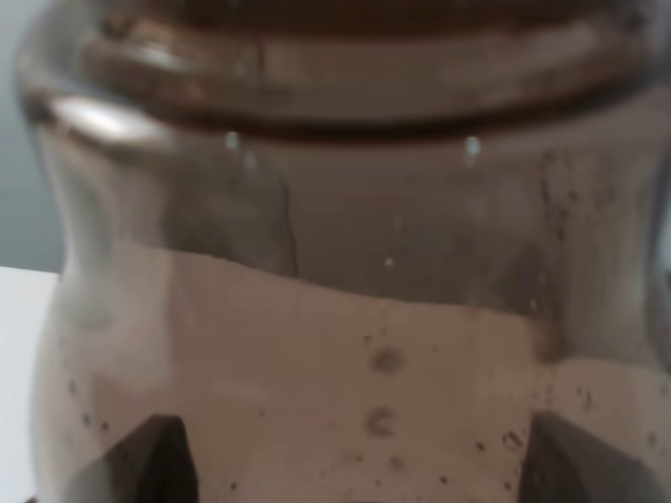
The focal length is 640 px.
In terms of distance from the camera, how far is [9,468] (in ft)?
0.77
